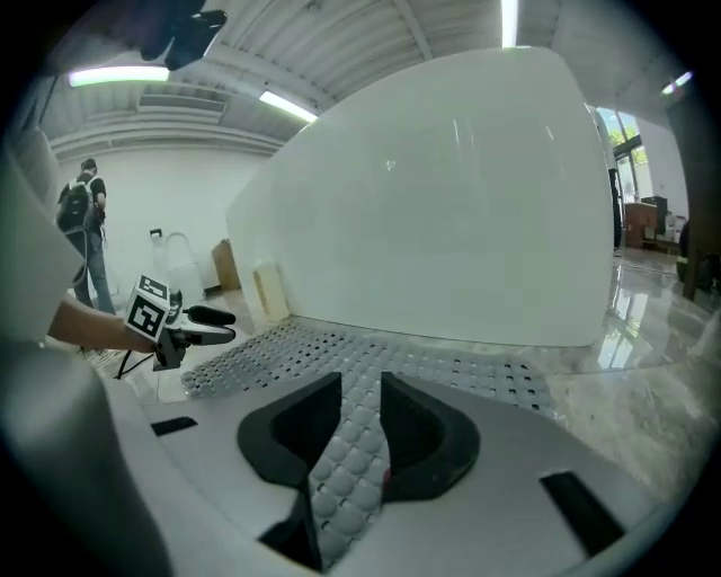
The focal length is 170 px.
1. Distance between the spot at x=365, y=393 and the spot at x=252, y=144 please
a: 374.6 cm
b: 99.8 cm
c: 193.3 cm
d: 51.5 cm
a: 374.6 cm
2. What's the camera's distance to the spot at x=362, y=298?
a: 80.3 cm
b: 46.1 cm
b: 46.1 cm
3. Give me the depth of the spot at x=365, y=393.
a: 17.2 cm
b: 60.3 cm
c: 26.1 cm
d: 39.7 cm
c: 26.1 cm
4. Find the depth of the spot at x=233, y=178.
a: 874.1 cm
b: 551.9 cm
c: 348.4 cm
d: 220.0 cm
d: 220.0 cm
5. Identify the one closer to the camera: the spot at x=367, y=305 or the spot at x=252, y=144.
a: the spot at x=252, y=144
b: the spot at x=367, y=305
b: the spot at x=367, y=305
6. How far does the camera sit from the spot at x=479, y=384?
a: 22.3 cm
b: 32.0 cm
a: 22.3 cm
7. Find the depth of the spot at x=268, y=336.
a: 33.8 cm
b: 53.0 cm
b: 53.0 cm
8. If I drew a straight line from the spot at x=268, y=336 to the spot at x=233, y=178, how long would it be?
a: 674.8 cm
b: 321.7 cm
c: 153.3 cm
b: 321.7 cm
